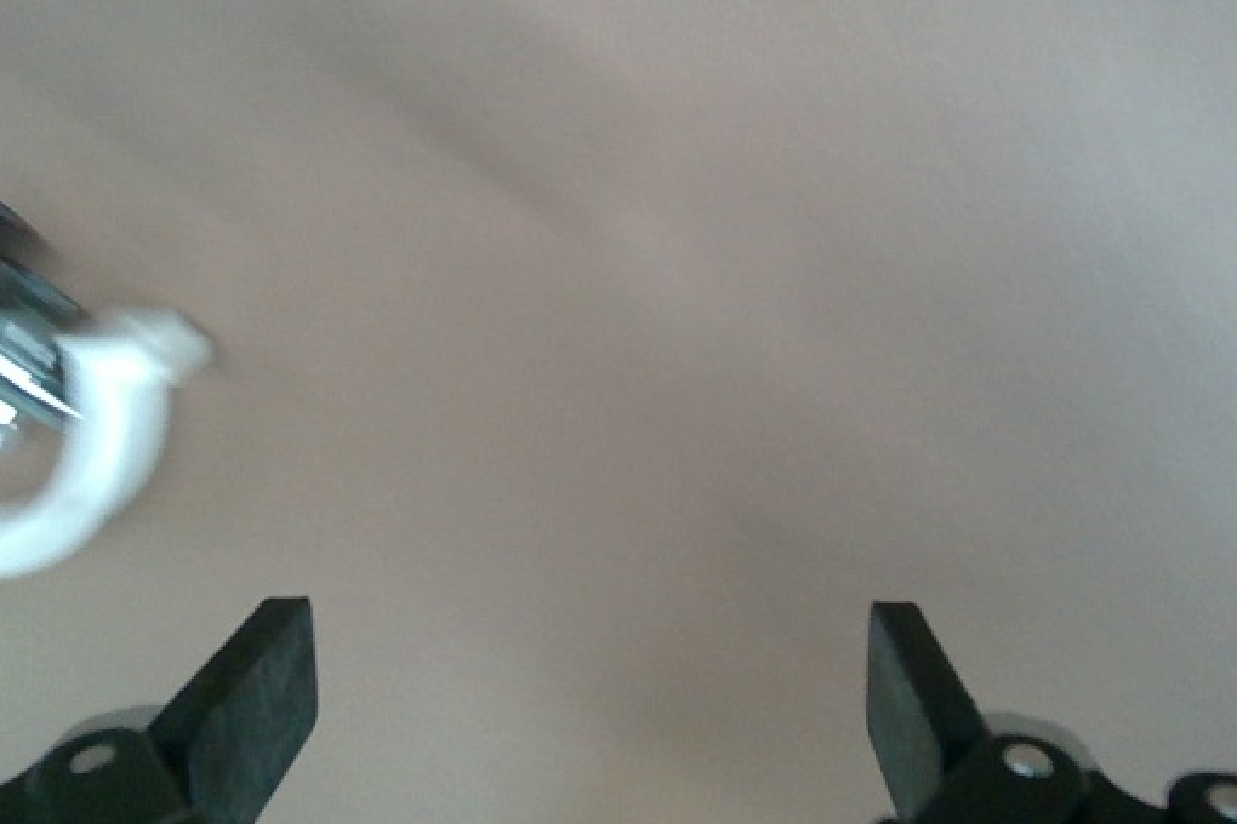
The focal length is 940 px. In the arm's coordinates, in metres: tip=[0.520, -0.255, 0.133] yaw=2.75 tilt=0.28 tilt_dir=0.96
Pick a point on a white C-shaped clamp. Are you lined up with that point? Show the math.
White C-shaped clamp: at (127, 362)
Going straight down, the gripper lands at: (644, 336)
Error right in the image ≈ -0.159 m
Error up in the image ≈ -0.001 m
Image right, in the arm's axes = (cos(yaw), sin(yaw)) = (cos(2.75), sin(2.75)) = (-0.924, 0.382)
Image up, in the arm's axes = (-sin(yaw), cos(yaw)) = (-0.382, -0.924)
Move = error right * image right + error up * image up = -0.159 * (-0.924, 0.382) + (-0.001) * (-0.382, -0.924) = (0.147, -0.060) m
New position = tip + move = (0.520, -0.255) + (0.147, -0.060) = (0.667, -0.315) m
Length of the move = sqrt(0.147^2 + (-0.060)^2) = 0.159 m
Lined up (within 0.02 m)? 0.159 >= 0.02, so no
